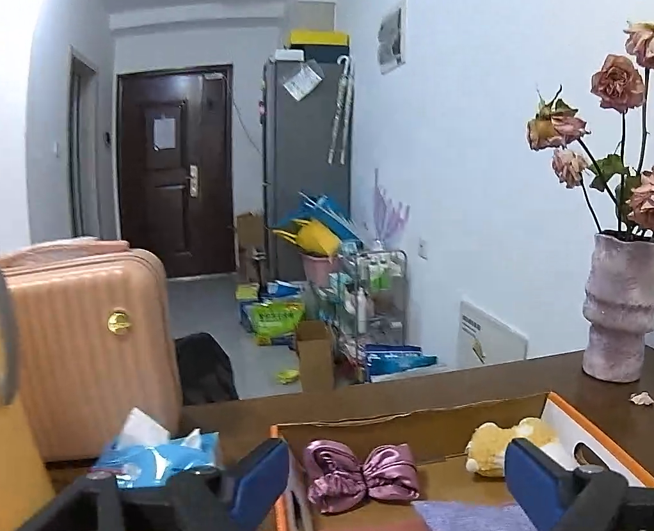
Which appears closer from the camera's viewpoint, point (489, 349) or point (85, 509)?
point (85, 509)

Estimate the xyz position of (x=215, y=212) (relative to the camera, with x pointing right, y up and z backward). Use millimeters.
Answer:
(-1087, 530, -4553)

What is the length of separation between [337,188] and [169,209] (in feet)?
6.978

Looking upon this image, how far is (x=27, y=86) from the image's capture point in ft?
6.943

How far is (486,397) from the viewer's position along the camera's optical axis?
2.095 ft

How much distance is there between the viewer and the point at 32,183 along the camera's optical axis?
7.596 ft

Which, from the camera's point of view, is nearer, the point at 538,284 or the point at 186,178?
the point at 538,284

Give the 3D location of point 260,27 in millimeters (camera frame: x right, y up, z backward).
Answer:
(-715, 2331, -4241)

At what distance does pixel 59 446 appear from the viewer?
18.63 inches

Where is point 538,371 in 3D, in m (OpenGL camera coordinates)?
(0.341, -0.167, -0.707)

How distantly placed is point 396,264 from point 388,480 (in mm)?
1749

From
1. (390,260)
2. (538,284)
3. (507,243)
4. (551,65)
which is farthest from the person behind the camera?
(390,260)

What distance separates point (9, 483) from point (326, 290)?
2.301m

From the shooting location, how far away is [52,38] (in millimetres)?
2393

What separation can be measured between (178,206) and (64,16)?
7.409 ft

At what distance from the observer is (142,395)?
0.488 meters

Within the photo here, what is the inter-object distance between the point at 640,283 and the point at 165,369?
25.69 inches

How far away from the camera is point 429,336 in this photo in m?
1.940

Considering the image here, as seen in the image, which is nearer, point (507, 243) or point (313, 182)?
point (507, 243)

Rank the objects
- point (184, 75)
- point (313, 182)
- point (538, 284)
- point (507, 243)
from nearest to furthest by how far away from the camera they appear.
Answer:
point (538, 284)
point (507, 243)
point (313, 182)
point (184, 75)

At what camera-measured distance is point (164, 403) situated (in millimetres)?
502

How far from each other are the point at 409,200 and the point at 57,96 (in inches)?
93.82

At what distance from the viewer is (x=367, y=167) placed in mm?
2703
